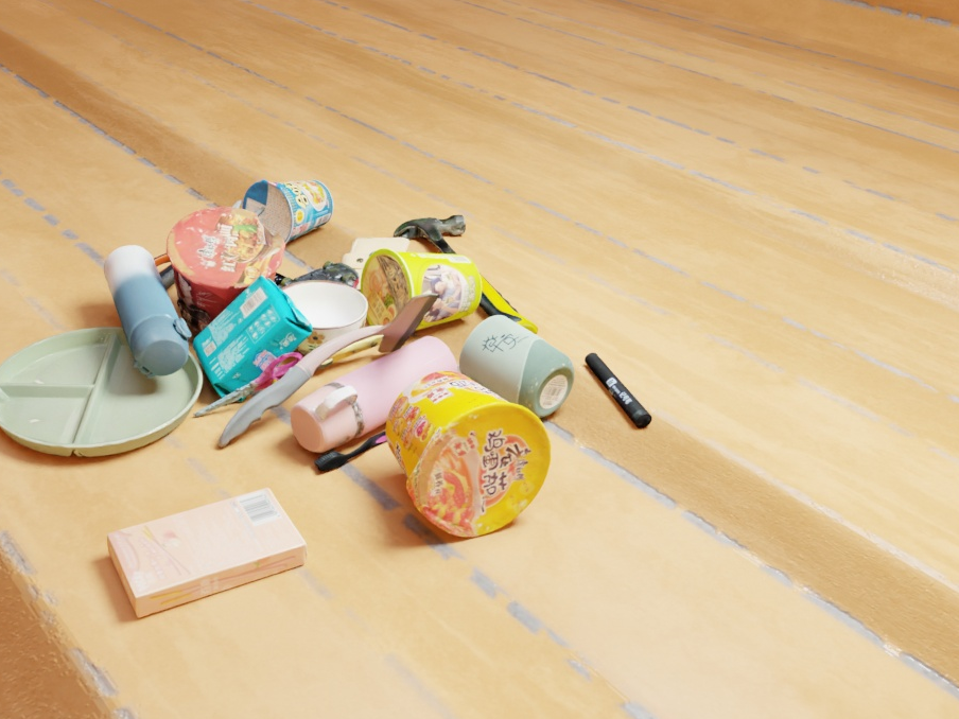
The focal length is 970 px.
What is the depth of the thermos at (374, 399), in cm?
103.2
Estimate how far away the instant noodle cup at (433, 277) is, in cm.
120.9
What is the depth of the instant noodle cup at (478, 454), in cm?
92.5
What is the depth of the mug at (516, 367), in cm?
107.6
